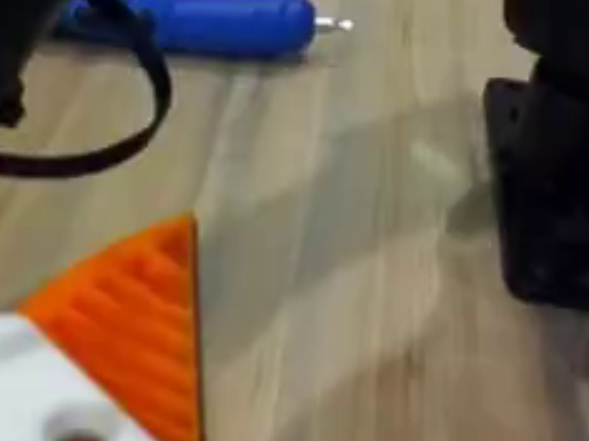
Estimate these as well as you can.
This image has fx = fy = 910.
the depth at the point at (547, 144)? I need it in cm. Its depth is about 46.3 centimetres.
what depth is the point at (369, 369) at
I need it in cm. About 38.8 centimetres.
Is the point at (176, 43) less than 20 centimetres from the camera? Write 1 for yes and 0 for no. 0
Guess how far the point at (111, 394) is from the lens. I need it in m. Around 0.129 metres.
